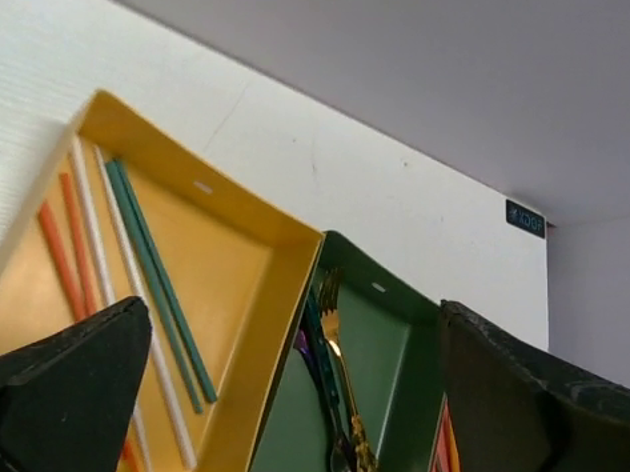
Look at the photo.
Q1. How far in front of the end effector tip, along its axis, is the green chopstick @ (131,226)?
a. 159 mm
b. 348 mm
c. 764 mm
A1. a

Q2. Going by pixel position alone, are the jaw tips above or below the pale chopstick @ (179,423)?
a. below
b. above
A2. b

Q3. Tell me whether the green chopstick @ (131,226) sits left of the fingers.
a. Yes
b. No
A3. a

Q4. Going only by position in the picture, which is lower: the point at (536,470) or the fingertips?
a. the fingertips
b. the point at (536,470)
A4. b

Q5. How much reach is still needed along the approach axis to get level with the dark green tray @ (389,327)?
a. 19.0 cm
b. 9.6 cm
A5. a

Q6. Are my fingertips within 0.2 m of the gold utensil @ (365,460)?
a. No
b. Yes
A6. a

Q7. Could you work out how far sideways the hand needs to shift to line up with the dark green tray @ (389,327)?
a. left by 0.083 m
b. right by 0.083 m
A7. b

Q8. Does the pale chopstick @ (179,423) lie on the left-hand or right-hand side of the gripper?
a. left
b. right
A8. a

